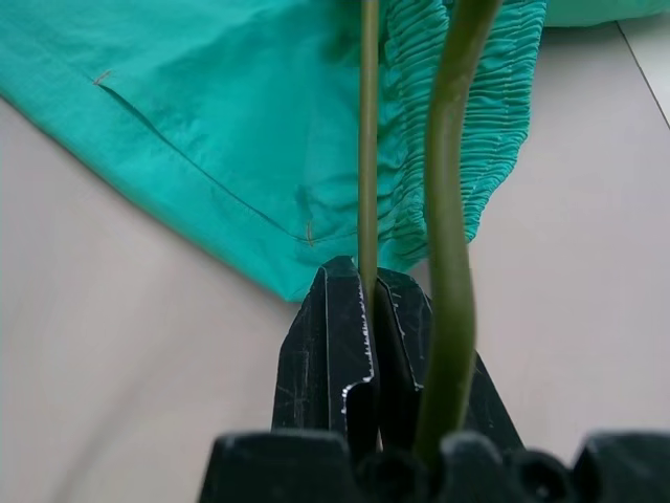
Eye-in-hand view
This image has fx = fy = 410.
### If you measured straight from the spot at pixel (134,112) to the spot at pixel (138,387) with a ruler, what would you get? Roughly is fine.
Straight line: 0.12 meters.

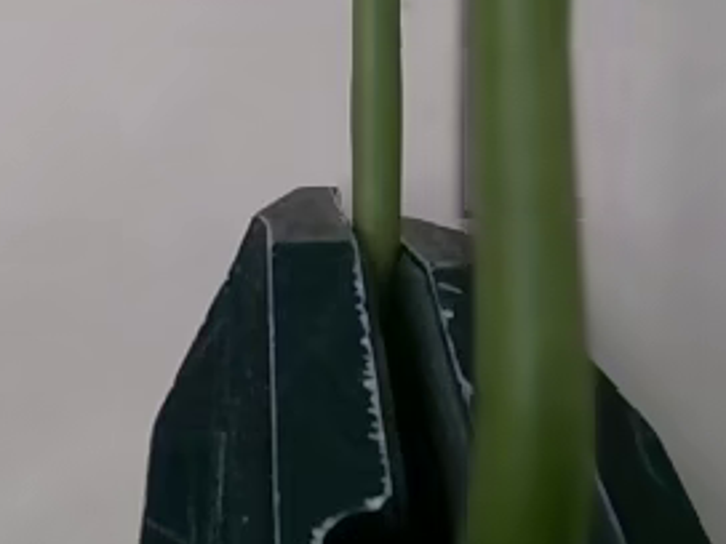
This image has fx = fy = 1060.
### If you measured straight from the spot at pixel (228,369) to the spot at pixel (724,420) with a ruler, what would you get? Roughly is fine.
Straight line: 0.06 meters.

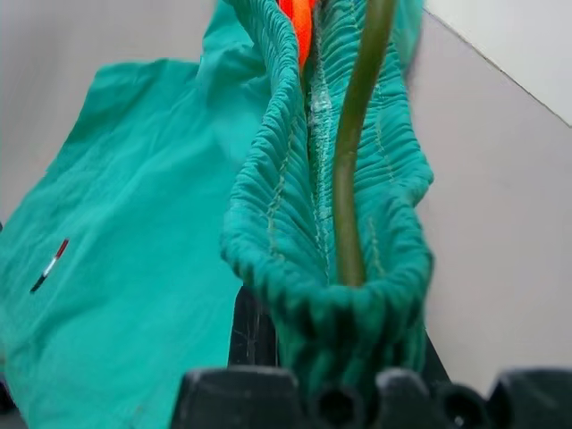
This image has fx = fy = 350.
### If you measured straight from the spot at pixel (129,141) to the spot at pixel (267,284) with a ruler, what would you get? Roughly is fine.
Straight line: 0.21 meters.

